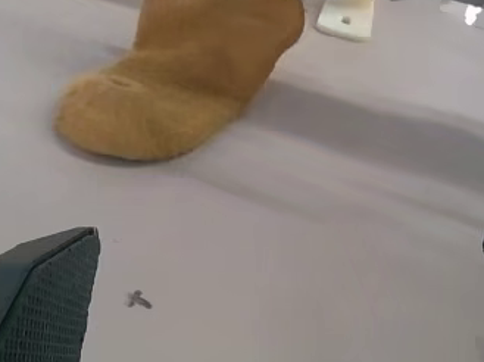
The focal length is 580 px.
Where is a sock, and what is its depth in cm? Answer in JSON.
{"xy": [215, 33], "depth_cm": 29.0}
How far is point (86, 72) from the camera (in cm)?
31.1
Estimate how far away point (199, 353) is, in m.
0.168
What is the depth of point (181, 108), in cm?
27.4
